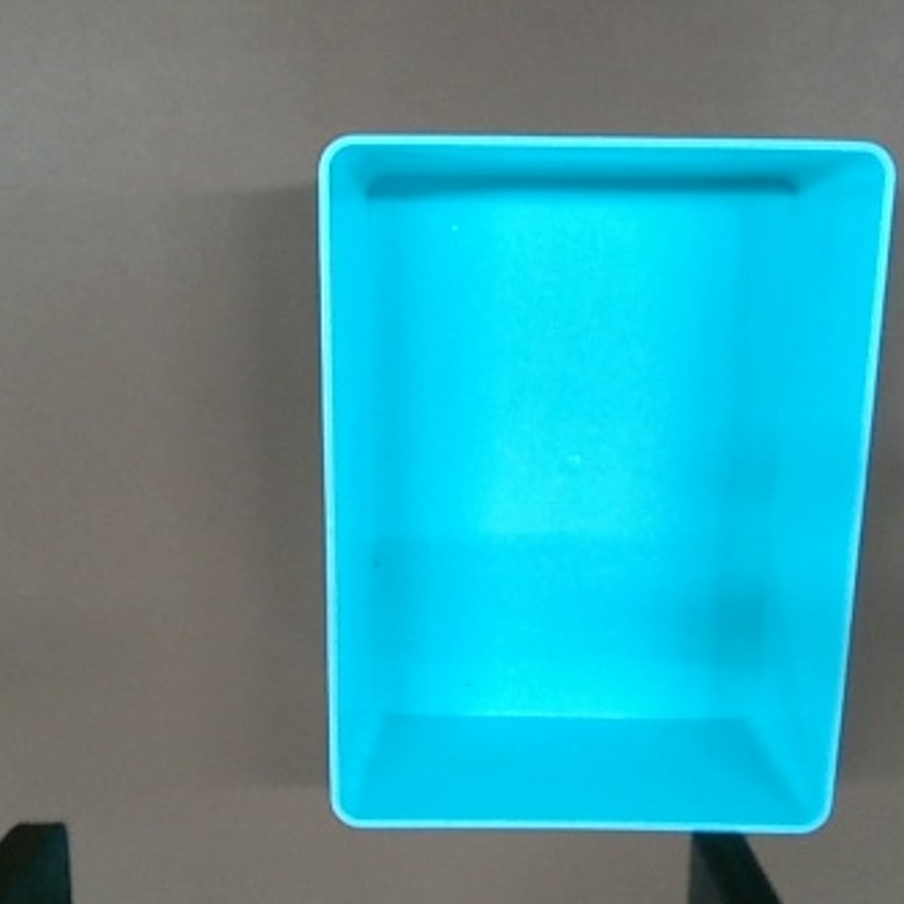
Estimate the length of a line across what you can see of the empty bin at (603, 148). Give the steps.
True span ≈ 23.5 cm
Opposite edges: (325, 484), (867, 484)
Apparent span = 867 - 325 = 542 px
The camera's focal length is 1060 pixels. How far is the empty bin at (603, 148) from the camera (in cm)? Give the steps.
Depth = focal length * true span / apparent span = 1060 * 23.5 / 542 = 46.0 cm
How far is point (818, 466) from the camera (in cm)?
48.9
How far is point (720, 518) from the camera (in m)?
0.551
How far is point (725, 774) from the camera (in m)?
0.530
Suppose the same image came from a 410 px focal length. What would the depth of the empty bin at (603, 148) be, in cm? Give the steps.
Depth = focal length * true span / apparent span = 410 * 23.5 / 542 = 17.8 cm
